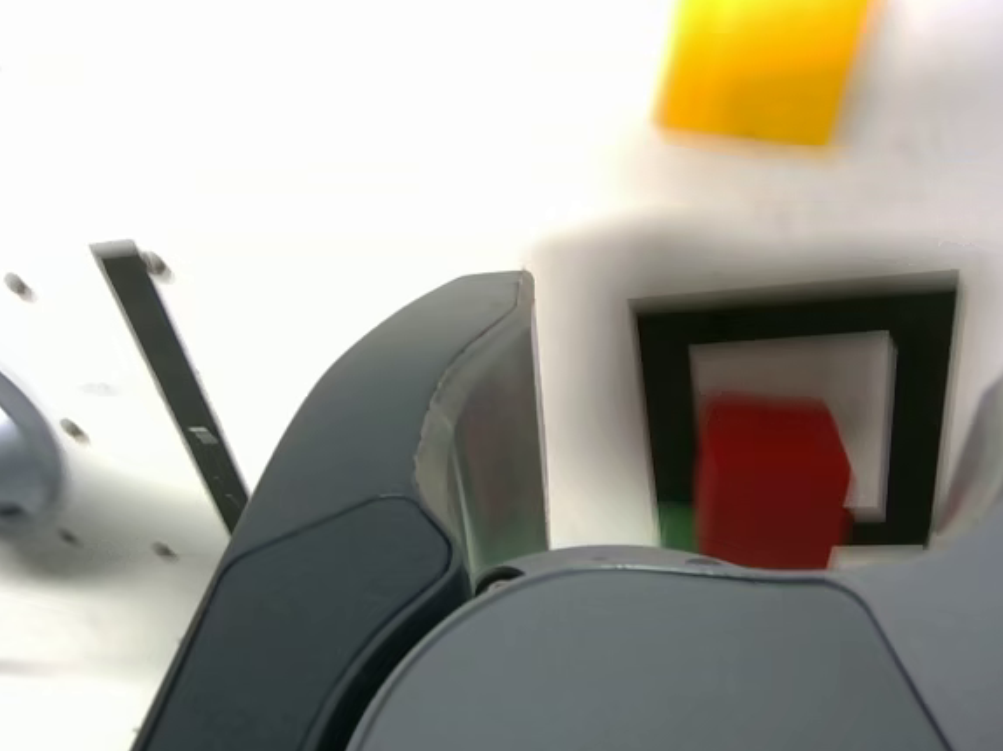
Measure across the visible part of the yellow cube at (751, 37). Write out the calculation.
Real size ≈ 4.6 cm
Edges: (679, 22), (851, 59)
Apparent size = √((851 - 679)² + (59 - 22)²) = 176 px
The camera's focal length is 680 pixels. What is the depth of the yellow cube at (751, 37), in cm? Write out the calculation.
Depth = focal length × real size / apparent size = 680 × 4.6 / 176 = 17.8 cm
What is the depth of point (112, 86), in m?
0.219
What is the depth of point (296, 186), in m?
0.224
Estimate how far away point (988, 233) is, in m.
0.194
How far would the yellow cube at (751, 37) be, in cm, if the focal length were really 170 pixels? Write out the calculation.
Depth = focal length × real size / apparent size = 170 × 4.6 / 176 = 4.4 cm
